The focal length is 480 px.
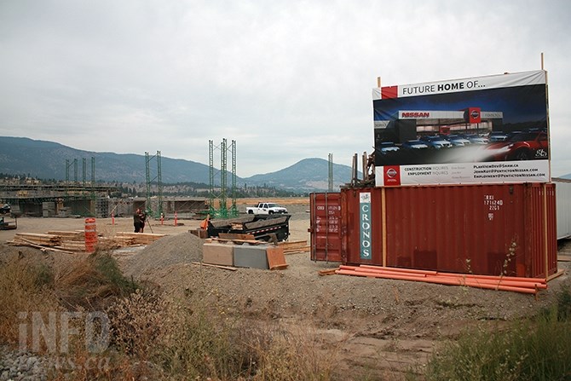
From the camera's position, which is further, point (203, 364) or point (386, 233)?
point (386, 233)

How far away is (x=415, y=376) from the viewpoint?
5.22 meters

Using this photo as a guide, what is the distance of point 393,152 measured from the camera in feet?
43.8

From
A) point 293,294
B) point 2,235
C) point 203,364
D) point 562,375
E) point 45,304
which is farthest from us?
point 2,235

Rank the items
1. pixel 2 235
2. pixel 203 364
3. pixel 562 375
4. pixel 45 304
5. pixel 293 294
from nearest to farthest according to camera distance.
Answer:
pixel 562 375, pixel 203 364, pixel 45 304, pixel 293 294, pixel 2 235

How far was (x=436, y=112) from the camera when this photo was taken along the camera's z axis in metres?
12.9

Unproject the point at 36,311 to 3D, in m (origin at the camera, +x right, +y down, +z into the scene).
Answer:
(-3.54, 1.72, 6.79)

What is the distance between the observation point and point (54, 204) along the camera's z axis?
58.4 meters

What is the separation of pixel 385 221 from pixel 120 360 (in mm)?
8634

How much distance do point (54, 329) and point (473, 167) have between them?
1031 cm

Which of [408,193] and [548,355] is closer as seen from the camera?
[548,355]

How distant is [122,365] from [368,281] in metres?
7.51

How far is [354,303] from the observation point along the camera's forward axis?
1115 cm

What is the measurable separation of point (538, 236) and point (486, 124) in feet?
10.4

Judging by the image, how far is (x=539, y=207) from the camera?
37.1ft

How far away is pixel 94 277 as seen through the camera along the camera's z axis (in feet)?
32.7

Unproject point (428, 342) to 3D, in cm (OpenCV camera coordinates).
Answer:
(274, 291, 918)

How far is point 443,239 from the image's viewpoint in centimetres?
1190

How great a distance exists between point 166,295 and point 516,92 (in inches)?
385

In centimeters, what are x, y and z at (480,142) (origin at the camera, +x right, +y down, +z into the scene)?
(509, -125, 1249)

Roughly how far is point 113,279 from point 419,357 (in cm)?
604

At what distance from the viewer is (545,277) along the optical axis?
11.2 meters

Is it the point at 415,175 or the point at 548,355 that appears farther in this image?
the point at 415,175
